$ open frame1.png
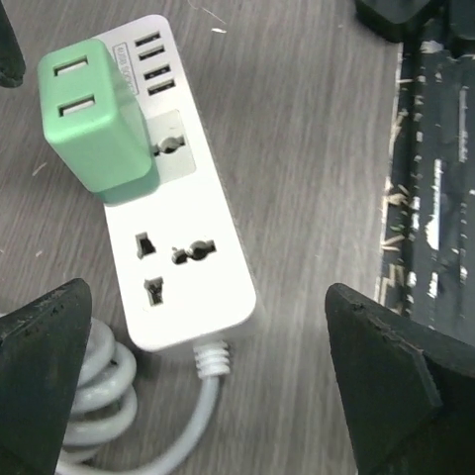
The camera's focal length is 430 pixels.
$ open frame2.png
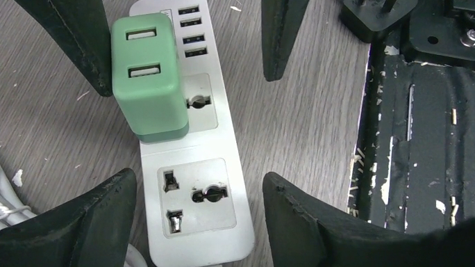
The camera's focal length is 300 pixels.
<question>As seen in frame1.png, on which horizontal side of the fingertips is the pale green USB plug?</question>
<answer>left</answer>
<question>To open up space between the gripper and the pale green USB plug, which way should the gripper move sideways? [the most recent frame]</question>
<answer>right</answer>
